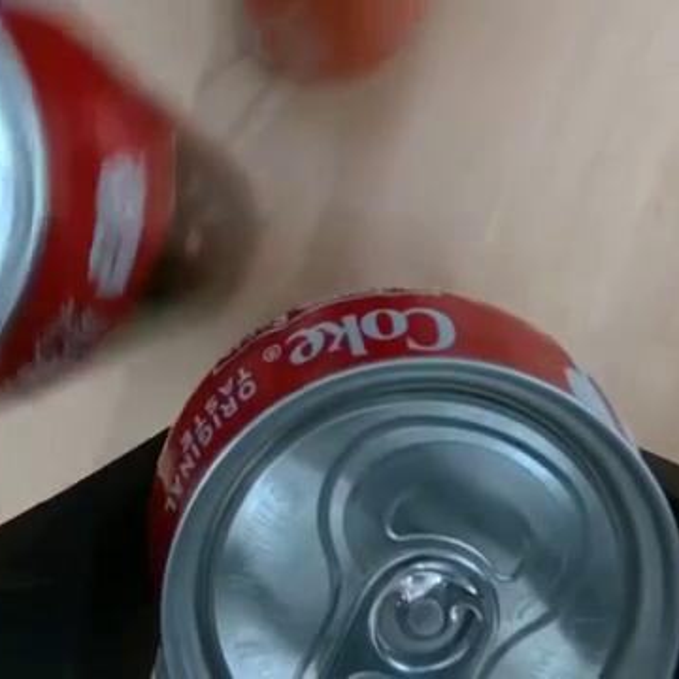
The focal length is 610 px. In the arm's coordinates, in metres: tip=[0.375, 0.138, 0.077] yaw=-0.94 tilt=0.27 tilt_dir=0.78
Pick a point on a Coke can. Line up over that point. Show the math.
Coke can: at (414, 495)
Spot straight below the gripper: (387, 447)
Error right in the picture ≈ 0.001 m
Error up in the picture ≈ 0.005 m (as if seen from straight overhead; perspective puts the point's pixel below the landing spot)
Picture right, in the arm's axes = (cos(yaw), sin(yaw)) = (cos(-0.94), sin(-0.94)) = (0.590, -0.808)
Picture up, in the arm's axes = (-sin(yaw), cos(yaw)) = (0.808, 0.590)
Move = error right * picture right + error up * picture up = 0.001 * (0.590, -0.808) + 0.005 * (0.808, 0.590) = (0.005, 0.002) m
Goal = tip + move = (0.375, 0.138) + (0.005, 0.002) = (0.380, 0.140) m
Distance to move = sqrt(0.005^2 + 0.002^2) = 0.005 m
Lined up before moving (within 0.02 m)? 0.005 < 0.02, so yes
